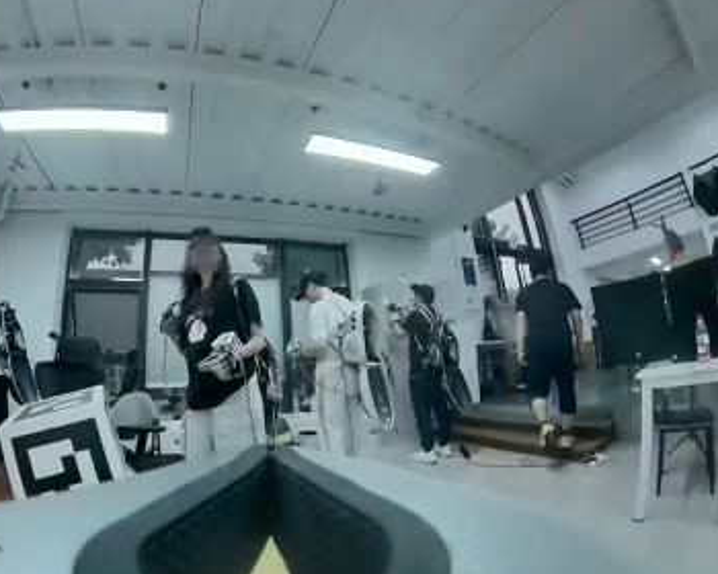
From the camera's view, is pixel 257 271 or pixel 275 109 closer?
pixel 275 109

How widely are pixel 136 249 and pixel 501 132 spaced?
13.412 ft

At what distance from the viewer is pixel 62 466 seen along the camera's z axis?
104 millimetres

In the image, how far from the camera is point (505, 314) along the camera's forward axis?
5.067 metres

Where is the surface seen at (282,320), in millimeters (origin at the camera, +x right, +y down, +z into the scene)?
(-917, 412, 3647)

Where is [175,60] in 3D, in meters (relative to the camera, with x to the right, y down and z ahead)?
(-1.026, -1.428, 1.424)

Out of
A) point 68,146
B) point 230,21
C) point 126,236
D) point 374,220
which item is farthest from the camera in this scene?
point 374,220

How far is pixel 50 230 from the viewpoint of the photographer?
2.274 m

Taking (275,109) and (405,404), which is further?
(405,404)

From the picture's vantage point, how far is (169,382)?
2868 mm

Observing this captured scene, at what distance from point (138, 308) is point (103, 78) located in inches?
94.80

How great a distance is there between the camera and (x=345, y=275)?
4.267m

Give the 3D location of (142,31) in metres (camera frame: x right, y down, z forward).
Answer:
(-1.156, -1.563, 1.225)

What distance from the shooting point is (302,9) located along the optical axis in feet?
4.707

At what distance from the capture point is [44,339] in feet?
6.747

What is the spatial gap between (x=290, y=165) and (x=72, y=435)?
3.138m

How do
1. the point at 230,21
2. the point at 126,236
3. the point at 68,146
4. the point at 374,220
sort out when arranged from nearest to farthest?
the point at 230,21
the point at 68,146
the point at 126,236
the point at 374,220

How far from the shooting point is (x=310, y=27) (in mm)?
1566

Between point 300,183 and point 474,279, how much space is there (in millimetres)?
3275

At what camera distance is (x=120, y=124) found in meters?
1.439

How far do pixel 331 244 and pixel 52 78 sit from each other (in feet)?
11.722

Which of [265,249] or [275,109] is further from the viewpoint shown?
[265,249]

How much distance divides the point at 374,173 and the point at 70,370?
3.217 meters
